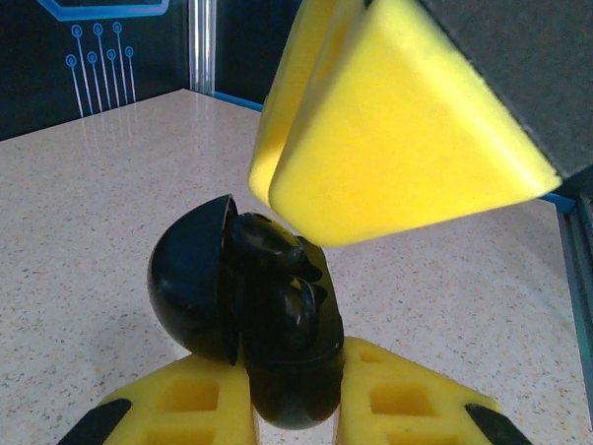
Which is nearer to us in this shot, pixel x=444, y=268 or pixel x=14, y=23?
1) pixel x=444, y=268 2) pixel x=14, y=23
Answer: 1
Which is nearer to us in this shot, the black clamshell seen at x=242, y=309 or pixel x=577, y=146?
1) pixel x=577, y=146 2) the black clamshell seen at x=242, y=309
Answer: 1
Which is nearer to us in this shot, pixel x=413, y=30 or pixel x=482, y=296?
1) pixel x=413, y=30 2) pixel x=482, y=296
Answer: 1
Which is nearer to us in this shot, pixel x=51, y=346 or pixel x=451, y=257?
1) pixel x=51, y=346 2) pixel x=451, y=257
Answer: 1
